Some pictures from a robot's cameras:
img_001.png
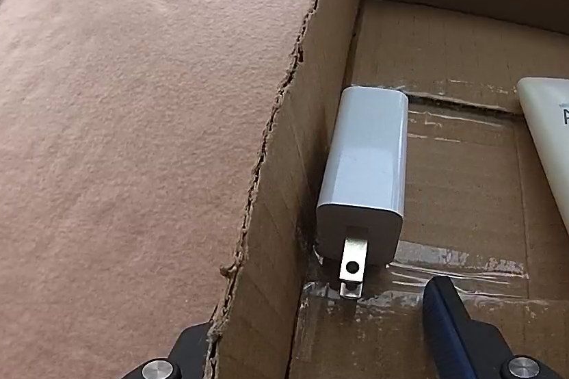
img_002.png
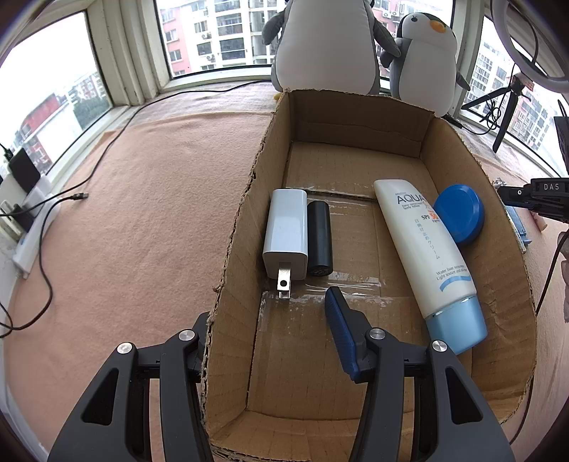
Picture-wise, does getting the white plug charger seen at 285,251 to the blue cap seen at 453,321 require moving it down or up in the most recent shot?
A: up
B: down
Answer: B
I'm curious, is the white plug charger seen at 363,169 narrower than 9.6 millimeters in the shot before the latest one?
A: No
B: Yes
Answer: A
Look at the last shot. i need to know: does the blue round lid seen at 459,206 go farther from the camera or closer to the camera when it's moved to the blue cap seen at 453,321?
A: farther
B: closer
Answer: B
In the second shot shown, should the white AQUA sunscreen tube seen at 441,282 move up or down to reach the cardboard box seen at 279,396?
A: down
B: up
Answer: A
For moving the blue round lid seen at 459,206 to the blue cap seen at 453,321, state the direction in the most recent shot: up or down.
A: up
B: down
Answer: B
